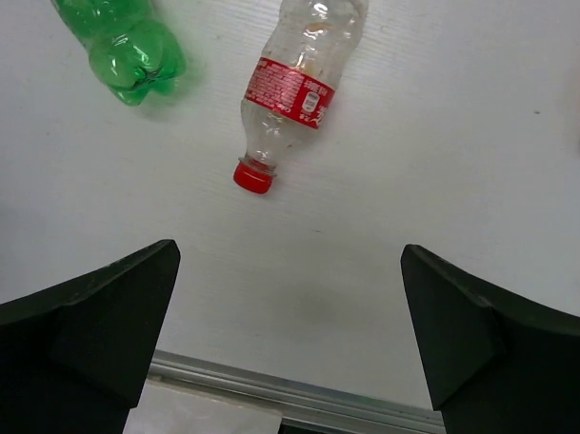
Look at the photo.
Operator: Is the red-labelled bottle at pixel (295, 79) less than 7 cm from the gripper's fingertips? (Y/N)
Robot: N
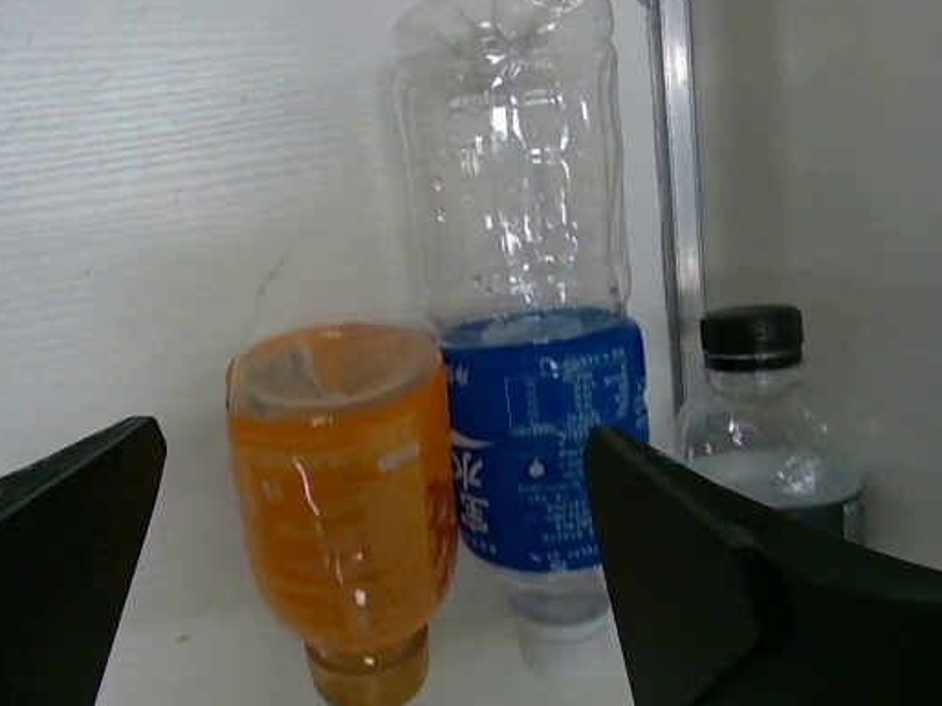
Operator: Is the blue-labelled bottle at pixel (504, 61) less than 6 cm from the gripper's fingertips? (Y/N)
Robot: N
